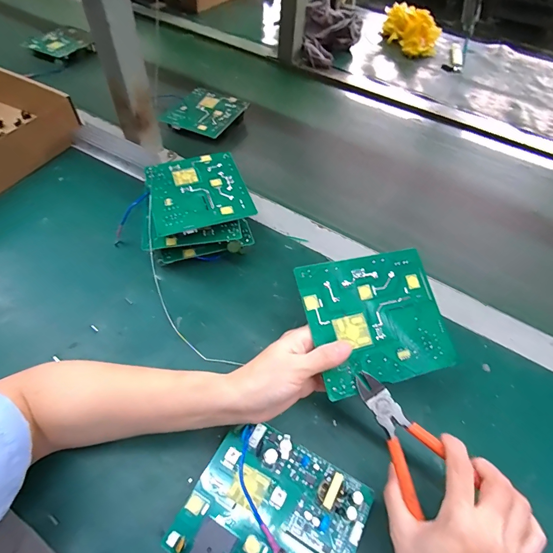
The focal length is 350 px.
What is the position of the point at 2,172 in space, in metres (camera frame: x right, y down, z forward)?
(-0.383, -0.145, 0.491)

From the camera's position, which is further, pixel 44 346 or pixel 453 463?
pixel 44 346

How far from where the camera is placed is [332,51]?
0.843 metres

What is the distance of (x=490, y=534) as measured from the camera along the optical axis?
22.6cm

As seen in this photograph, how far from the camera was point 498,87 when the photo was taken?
78.2cm

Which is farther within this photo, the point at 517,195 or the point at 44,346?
the point at 517,195

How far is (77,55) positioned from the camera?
748mm

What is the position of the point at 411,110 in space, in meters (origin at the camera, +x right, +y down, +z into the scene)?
(0.277, -0.341, 0.720)

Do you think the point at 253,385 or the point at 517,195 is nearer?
the point at 253,385

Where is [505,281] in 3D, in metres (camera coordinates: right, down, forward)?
(0.383, 0.009, 0.586)

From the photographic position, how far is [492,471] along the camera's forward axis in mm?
256

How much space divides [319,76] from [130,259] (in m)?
0.604

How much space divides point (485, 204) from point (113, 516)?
66.0 cm

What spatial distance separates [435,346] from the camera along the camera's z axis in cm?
32.0

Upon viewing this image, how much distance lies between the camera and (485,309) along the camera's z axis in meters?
0.436

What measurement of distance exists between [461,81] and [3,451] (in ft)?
3.242

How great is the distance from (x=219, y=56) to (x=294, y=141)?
0.313 metres

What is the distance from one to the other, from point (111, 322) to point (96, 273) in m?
0.074

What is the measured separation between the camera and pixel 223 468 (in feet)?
0.976

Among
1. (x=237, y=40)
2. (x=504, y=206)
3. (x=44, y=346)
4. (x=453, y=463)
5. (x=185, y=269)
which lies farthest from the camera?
(x=237, y=40)

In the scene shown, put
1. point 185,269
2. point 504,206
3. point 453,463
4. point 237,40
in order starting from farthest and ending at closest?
point 237,40 > point 504,206 > point 185,269 > point 453,463

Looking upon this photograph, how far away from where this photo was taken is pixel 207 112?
0.627 m

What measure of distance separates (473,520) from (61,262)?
0.483 m
